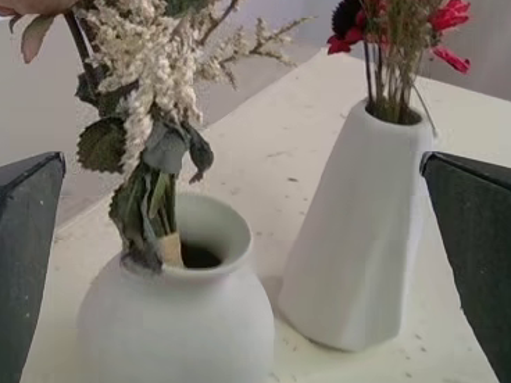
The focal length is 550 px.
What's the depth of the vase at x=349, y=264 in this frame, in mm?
approximately 299mm

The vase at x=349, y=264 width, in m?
approximately 0.060m

